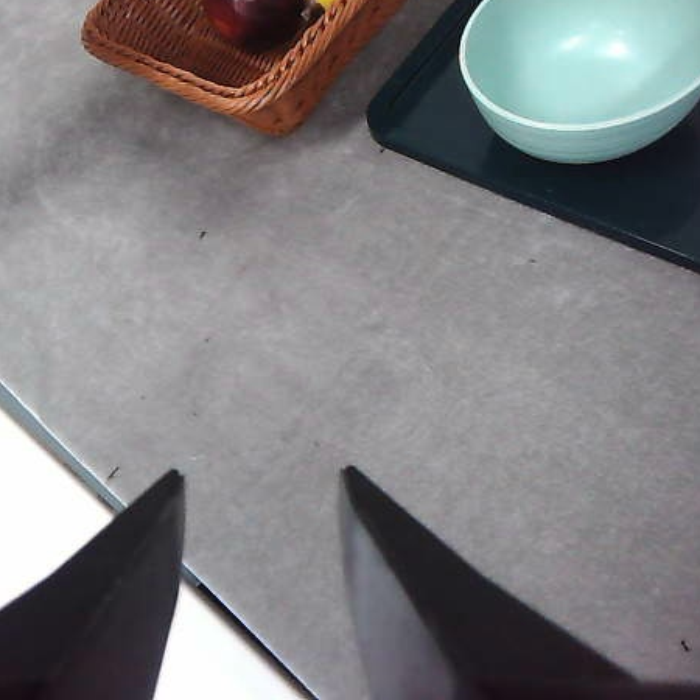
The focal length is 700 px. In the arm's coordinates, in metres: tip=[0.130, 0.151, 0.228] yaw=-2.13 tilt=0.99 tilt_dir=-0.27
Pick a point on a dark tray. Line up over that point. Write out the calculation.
Dark tray: at (669, 201)
Going straight down, the gripper lands at: (463, 651)
Error right in the picture ≈ 0.128 m
Error up in the picture ≈ 0.193 m
Picture right, in the arm's axes = (cos(yaw), sin(yaw)) = (cos(-2.13), sin(-2.13)) = (-0.531, -0.848)
Picture up, in the arm's axes = (-sin(yaw), cos(yaw)) = (0.848, -0.531)
Move = error right × picture right + error up × picture up = 0.128 × (-0.531, -0.848) + 0.193 × (0.848, -0.531) = (0.096, -0.211) m
New position = tip + move = (0.130, 0.151) + (0.096, -0.211) = (0.226, -0.060) m
Length of the move = √(0.096² + (-0.211)²) = 0.232 m
Lined up before moving (within 0.02 m)? 0.232 ≥ 0.02, so no
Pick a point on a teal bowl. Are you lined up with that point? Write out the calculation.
Teal bowl: at (590, 53)
Going straight down, the gripper lands at: (463, 651)
Error right in the picture ≈ 0.115 m
Error up in the picture ≈ 0.295 m
Picture right, in the arm's axes = (cos(yaw), sin(yaw)) = (cos(-2.13), sin(-2.13)) = (-0.531, -0.848)
Picture up, in the arm's axes = (-sin(yaw), cos(yaw)) = (0.848, -0.531)
Move = error right × picture right + error up × picture up = 0.115 × (-0.531, -0.848) + 0.295 × (0.848, -0.531) = (0.189, -0.254) m
New position = tip + move = (0.130, 0.151) + (0.189, -0.254) = (0.319, -0.103) m
Length of the move = √(0.189² + (-0.254)²) = 0.317 m
Lined up (within 0.02 m)? 0.317 ≥ 0.02, so no
